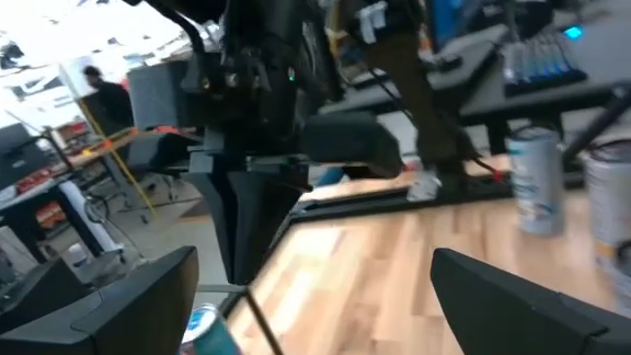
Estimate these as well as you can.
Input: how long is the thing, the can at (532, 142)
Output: 16.0 cm
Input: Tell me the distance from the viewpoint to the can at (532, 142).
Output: 46.1 cm
